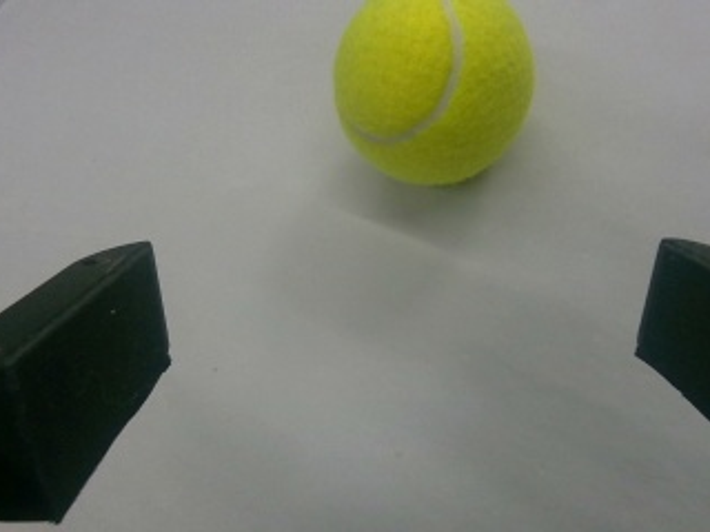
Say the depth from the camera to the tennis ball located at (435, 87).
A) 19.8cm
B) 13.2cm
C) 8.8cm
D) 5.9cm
B)
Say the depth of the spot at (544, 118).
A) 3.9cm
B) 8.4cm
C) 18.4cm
C)
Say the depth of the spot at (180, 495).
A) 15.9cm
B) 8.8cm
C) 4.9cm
A)
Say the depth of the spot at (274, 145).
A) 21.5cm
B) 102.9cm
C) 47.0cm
A)
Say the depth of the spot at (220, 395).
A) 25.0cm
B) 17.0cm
B)
